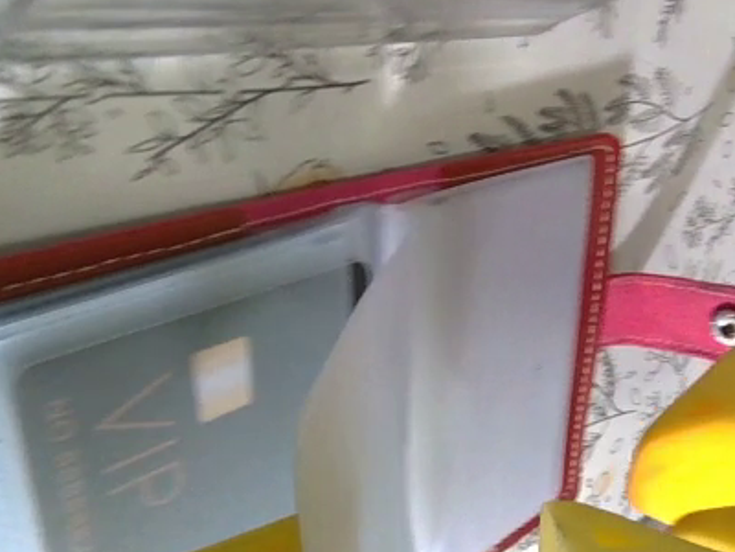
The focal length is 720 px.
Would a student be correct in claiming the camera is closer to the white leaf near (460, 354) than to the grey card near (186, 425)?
no

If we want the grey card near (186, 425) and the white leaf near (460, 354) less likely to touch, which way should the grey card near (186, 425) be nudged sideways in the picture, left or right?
left

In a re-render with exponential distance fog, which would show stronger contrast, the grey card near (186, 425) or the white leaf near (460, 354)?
the grey card

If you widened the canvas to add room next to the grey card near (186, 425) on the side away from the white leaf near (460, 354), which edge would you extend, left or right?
left

